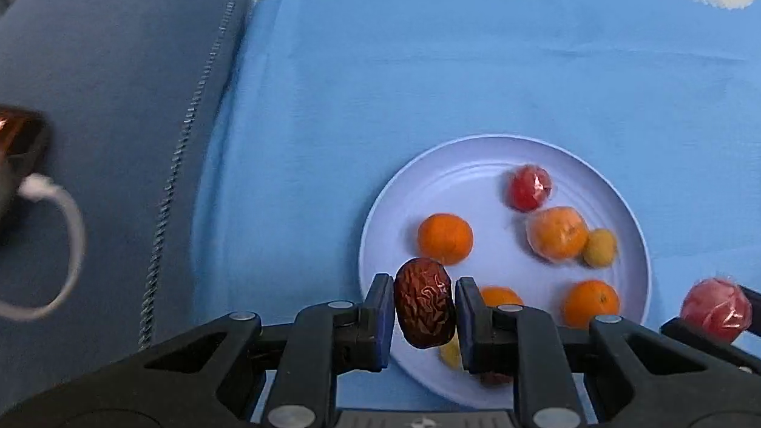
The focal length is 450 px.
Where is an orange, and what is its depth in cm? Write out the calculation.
Pixel: (445, 238)
Opposite edges: (417, 239), (473, 239)
Apparent size = 473 - 417 = 56 px
Actual size ~ 3.5 cm
Distance = focal length * actual size / apparent size = 450 * 3.5 / 56 = 28.1 cm
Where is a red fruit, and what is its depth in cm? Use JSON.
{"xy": [718, 306], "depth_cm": 14.8}
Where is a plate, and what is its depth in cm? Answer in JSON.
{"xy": [462, 178], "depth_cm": 33.3}
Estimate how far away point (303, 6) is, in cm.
45.2
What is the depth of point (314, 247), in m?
0.309
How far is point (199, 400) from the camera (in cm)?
5.9
